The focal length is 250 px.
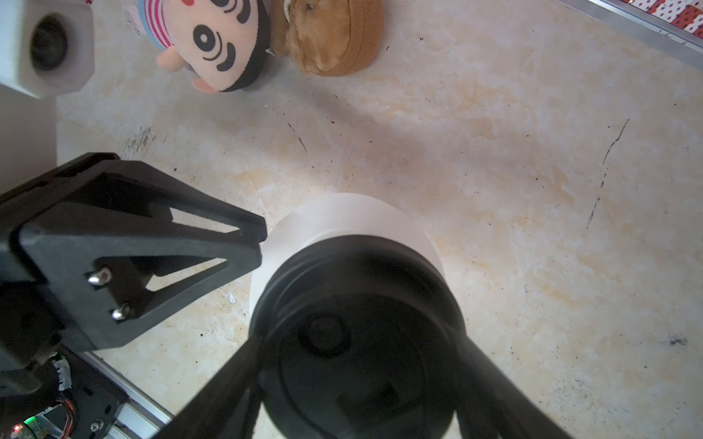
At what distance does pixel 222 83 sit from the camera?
0.30 m

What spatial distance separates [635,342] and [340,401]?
0.41 metres

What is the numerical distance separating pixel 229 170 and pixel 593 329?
50.3 cm

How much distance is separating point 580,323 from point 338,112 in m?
0.40

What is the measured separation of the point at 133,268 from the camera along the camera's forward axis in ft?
0.39

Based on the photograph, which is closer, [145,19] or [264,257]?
[264,257]

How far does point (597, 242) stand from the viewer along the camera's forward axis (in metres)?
0.31

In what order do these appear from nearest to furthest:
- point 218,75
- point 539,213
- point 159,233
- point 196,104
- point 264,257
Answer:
point 159,233 → point 264,257 → point 218,75 → point 539,213 → point 196,104

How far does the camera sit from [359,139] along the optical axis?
1.106 feet

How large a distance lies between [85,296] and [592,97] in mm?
515

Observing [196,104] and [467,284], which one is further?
[196,104]

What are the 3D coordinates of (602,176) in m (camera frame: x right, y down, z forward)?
(0.318, -0.048, 0.315)

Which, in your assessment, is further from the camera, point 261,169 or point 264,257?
point 261,169

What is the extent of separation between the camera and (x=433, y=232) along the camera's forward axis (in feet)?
1.05

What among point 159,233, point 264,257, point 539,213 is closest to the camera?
point 159,233

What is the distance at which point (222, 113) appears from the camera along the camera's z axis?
353mm

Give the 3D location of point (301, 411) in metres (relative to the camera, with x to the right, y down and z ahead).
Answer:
(-0.019, 0.067, 0.090)

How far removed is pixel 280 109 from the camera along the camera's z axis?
34.8 cm

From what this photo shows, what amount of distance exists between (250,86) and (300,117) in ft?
0.29

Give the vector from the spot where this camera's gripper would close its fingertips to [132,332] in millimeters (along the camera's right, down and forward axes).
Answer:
(-109, 3, 25)

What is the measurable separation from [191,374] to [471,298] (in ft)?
1.22

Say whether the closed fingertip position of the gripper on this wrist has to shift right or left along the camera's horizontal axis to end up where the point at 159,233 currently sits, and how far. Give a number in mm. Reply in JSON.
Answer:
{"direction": "left", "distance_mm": 85}

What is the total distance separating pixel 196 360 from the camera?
12.64 inches

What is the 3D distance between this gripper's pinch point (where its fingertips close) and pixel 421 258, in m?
0.04

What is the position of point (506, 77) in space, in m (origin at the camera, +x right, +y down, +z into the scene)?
(0.206, -0.175, 0.334)

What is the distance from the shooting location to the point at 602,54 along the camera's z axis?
330mm

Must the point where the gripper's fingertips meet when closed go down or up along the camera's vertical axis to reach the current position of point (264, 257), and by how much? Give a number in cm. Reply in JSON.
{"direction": "up", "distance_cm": 2.9}
